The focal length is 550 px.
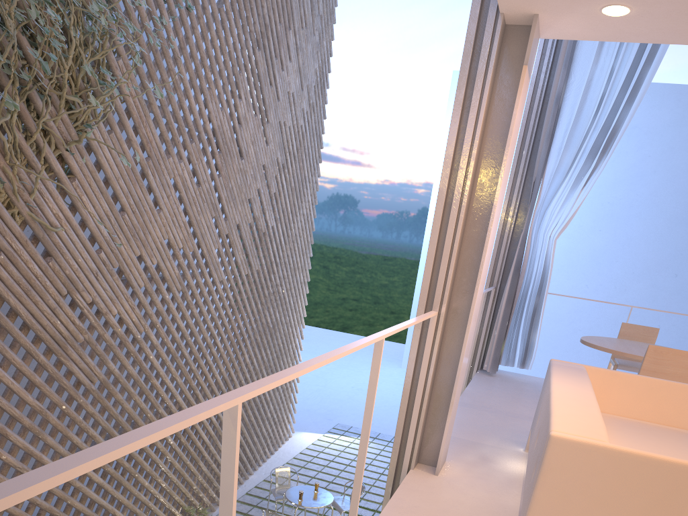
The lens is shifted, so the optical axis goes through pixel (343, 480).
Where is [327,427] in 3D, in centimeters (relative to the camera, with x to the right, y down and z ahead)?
(-19, -61, 638)

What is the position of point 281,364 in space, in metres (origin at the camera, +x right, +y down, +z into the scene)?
(-0.57, -1.06, 5.08)

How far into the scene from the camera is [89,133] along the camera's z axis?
6.84 feet

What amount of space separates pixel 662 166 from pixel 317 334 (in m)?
6.65

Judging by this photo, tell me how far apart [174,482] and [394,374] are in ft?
21.2

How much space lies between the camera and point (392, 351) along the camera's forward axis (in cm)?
1127

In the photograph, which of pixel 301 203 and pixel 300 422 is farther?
pixel 300 422

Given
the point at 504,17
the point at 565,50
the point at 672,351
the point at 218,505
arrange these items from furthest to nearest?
the point at 218,505, the point at 565,50, the point at 672,351, the point at 504,17

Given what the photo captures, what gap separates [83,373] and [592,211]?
27.0 feet

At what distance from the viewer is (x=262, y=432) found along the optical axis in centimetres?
500

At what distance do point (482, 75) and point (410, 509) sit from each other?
1.08 meters

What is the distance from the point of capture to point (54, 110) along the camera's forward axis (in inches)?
76.5

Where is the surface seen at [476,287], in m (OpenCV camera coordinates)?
(0.36, -0.53, 1.51)

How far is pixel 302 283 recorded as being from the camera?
204 inches

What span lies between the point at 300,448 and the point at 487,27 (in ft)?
14.7

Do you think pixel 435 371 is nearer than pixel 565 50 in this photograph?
Yes

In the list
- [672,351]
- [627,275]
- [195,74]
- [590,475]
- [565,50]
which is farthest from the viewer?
[627,275]

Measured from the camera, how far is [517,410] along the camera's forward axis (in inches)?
103

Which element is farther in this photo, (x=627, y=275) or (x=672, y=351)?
(x=627, y=275)

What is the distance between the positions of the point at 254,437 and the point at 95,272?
2.50 metres

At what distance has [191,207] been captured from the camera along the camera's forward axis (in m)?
2.99

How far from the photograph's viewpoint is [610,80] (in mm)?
2721

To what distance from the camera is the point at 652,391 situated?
6.10 feet
